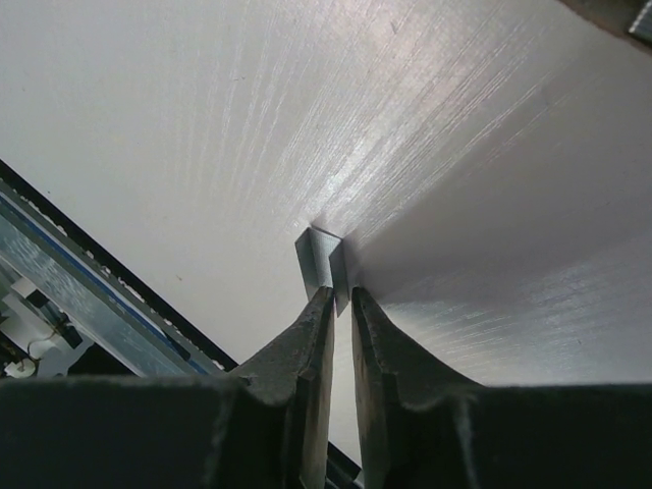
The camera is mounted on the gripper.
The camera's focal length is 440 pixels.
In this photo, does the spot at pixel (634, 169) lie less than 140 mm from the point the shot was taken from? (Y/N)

Y

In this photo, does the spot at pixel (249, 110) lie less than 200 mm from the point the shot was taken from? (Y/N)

Y

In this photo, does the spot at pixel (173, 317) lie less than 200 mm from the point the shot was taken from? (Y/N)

N

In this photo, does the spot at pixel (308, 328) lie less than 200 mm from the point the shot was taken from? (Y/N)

Y

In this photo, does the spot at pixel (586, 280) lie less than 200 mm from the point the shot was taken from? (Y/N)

Y

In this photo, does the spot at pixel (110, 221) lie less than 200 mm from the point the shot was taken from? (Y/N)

N

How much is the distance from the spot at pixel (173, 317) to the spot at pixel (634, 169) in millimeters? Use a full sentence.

The actual distance between the spot at pixel (173, 317) and the spot at pixel (634, 169) is close to 329 mm.

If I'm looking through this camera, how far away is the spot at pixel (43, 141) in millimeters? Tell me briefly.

The spot at pixel (43, 141) sits 239 mm from the camera.

